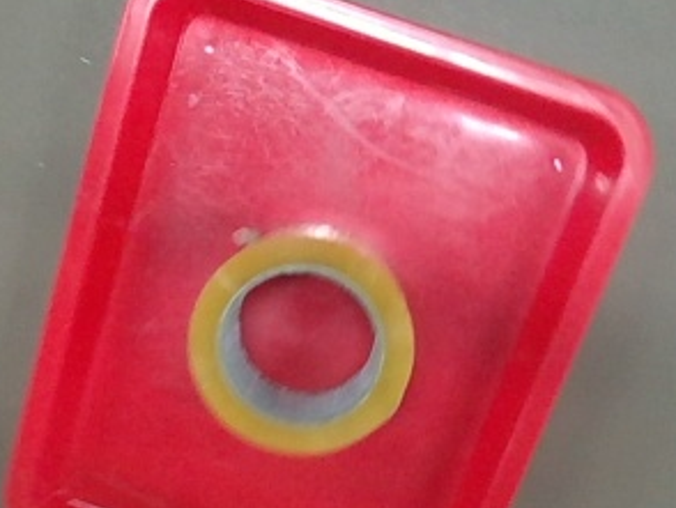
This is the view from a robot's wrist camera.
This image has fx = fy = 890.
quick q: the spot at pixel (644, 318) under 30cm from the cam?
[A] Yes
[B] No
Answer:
B
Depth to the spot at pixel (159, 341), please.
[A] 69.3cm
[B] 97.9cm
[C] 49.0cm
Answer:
C
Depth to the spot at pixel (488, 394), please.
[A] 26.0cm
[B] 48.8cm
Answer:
B
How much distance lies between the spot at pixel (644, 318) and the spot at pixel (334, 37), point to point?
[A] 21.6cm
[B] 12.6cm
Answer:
A
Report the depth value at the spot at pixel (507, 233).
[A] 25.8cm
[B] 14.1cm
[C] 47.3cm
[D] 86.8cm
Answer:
C
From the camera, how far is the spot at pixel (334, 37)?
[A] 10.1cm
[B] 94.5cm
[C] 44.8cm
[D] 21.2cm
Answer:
C
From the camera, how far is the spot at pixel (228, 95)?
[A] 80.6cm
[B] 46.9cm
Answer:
B
